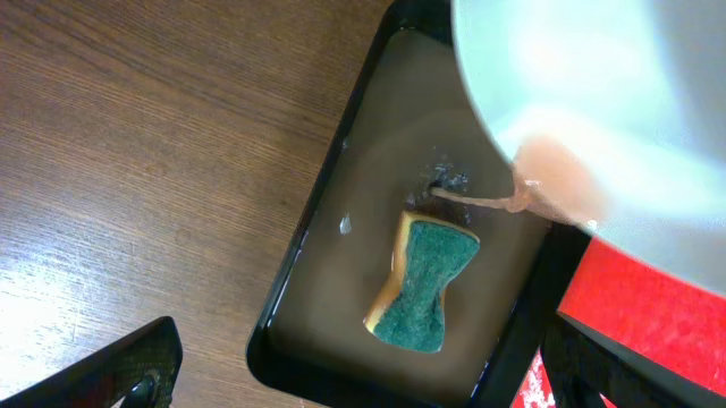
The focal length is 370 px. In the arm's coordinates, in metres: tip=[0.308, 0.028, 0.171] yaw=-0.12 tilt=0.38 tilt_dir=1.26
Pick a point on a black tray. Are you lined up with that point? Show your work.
Black tray: at (286, 373)
Where the gripper would land: (342, 230)
Error right in the picture ≈ -0.039 m
Error up in the picture ≈ -0.100 m
Picture right, in the arm's axes = (cos(yaw), sin(yaw)) = (cos(-0.12), sin(-0.12)) = (0.993, -0.120)
Picture up, in the arm's axes = (-sin(yaw), cos(yaw)) = (0.120, 0.993)
Move = error right × picture right + error up × picture up = -0.039 × (0.993, -0.120) + (-0.100) × (0.120, 0.993) = (-0.051, -0.095) m
Goal = tip + move = (0.308, 0.028) + (-0.051, -0.095) = (0.257, -0.067) m
Distance to move = √((-0.051)² + (-0.095)²) = 0.108 m
Lined up (within 0.02 m)? 0.108 ≥ 0.02, so no
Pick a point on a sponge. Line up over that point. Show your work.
Sponge: at (435, 247)
Where the gripper would land: (342, 230)
Error right in the picture ≈ 0.062 m
Error up in the picture ≈ -0.008 m
Picture right, in the arm's axes = (cos(yaw), sin(yaw)) = (cos(-0.12), sin(-0.12)) = (0.993, -0.120)
Picture up, in the arm's axes = (-sin(yaw), cos(yaw)) = (0.120, 0.993)
Move = error right × picture right + error up × picture up = 0.062 × (0.993, -0.120) + (-0.008) × (0.120, 0.993) = (0.061, -0.015) m
Goal = tip + move = (0.308, 0.028) + (0.061, -0.015) = (0.369, 0.013) m
Distance to move = √(0.061² + (-0.015)²) = 0.063 m
Already lined up (within 0.02 m)? 0.063 ≥ 0.02, so no
